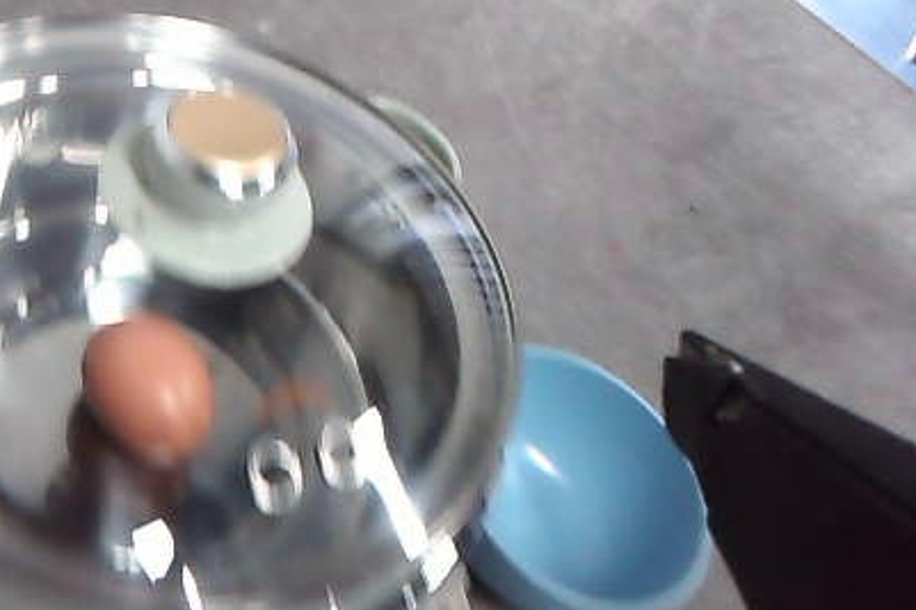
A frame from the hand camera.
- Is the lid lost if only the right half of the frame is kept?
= yes
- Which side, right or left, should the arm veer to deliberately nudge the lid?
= left
